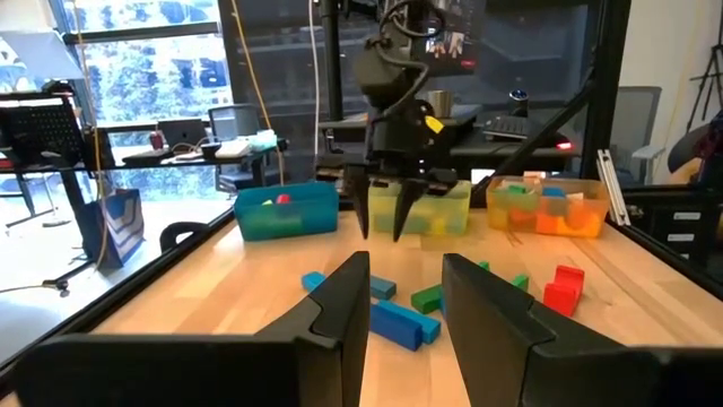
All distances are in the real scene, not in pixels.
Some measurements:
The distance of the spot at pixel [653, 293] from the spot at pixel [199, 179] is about 339 centimeters.
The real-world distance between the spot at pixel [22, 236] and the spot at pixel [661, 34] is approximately 552 centimeters.
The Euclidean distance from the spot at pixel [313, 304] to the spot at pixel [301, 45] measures 334 centimeters.
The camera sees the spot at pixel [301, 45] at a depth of 307 centimeters.
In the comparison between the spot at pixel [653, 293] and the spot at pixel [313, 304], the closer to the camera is the spot at pixel [313, 304].
